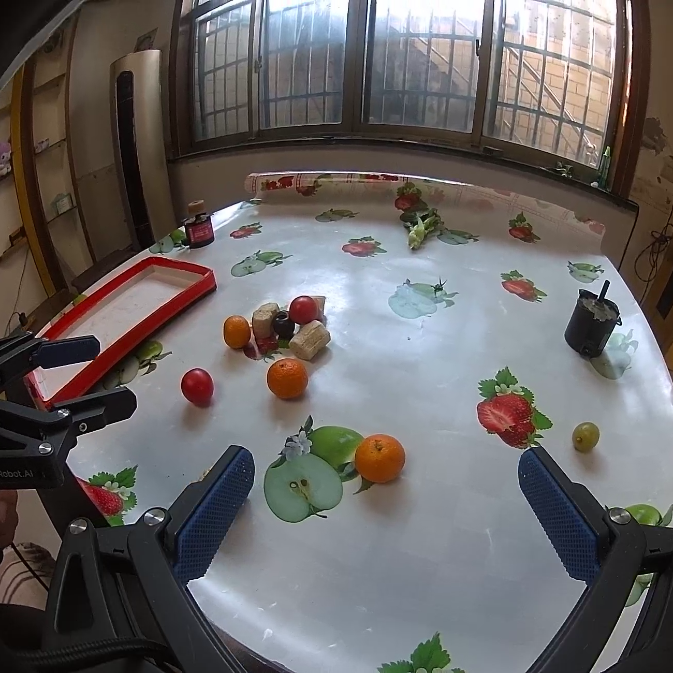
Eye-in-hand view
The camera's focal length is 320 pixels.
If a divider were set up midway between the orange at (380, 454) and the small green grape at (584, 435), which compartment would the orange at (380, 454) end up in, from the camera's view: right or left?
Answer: left
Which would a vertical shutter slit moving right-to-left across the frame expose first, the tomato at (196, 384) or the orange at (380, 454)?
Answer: the orange
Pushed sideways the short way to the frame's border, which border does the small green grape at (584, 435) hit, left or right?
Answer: right
